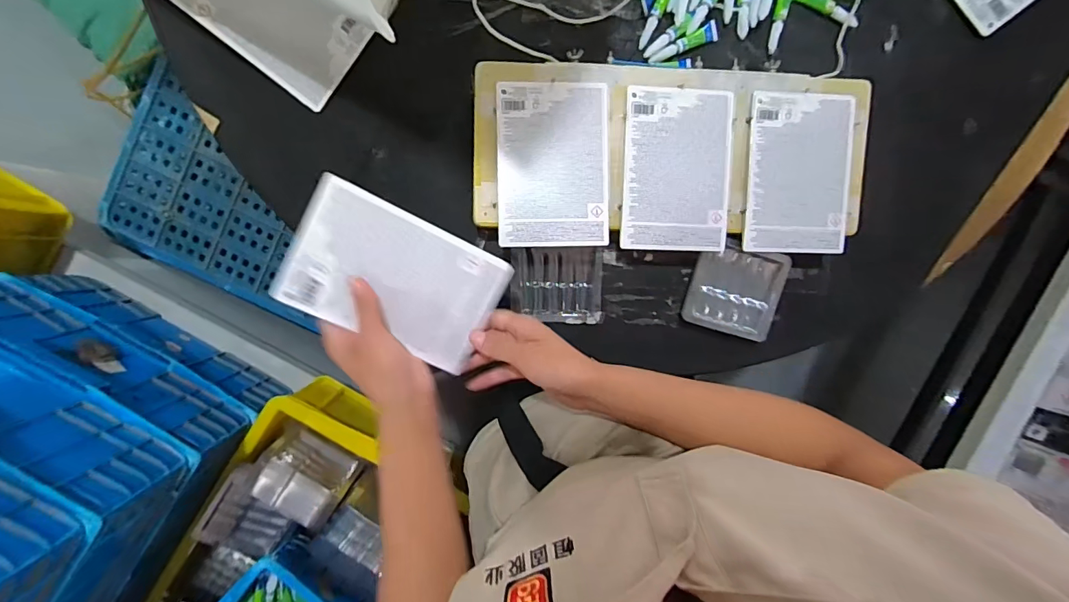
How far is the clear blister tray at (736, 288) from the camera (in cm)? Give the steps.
Edge pixels: (737, 245), (711, 329)
Physical size ≈ 10.2 cm
Size in the image = √((737 − 711)² + (329 − 245)²) = 88 px
Focal length ≈ 460 px
Depth = focal length × physical size ÷ size in the image = 460 × 10.2 ÷ 88 = 53.3 cm
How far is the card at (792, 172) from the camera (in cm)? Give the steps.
Edge pixels: (804, 92), (794, 252)
Physical size ≈ 17.3 cm
Size in the image = √((804 − 794)² + (252 − 92)²) = 160 px
Depth = focal length × physical size ÷ size in the image = 460 × 17.3 ÷ 160 = 49.7 cm
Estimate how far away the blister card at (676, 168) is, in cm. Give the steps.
Edge pixels: (681, 88), (673, 250)
Physical size ≈ 17.4 cm
Size in the image = √((681 − 673)² + (250 − 88)²) = 162 px
Depth = focal length × physical size ÷ size in the image = 460 × 17.4 ÷ 162 = 49.4 cm
